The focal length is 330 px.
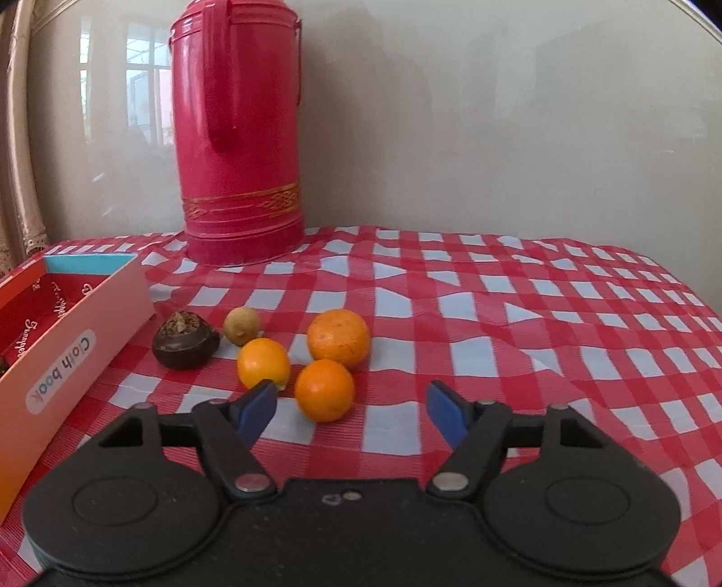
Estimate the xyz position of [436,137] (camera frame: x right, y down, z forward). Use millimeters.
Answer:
(111, -225, 398)

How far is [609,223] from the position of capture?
1.362 feet

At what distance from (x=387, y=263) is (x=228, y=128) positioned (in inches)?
8.17

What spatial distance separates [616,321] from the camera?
0.250m

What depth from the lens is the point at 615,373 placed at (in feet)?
0.630

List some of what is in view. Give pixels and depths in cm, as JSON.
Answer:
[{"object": "dark fruit", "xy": [185, 342], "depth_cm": 19.9}, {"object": "checked cloth", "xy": [497, 316], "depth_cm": 25.2}]

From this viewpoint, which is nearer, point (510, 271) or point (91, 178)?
point (510, 271)

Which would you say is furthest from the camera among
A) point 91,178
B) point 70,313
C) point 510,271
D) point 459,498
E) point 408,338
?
point 91,178

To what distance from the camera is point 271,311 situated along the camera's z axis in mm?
270

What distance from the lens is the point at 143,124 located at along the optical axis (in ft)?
1.334

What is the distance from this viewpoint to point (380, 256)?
356mm

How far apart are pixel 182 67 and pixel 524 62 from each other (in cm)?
42.6

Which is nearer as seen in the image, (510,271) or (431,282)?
(431,282)

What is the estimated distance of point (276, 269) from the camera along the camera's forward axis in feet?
1.084

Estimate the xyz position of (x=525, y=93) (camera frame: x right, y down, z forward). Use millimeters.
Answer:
(237, -292, 347)

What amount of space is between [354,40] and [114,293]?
0.406 meters

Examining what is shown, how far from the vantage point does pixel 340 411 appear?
16.6 centimetres

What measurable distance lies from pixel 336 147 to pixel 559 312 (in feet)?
1.112
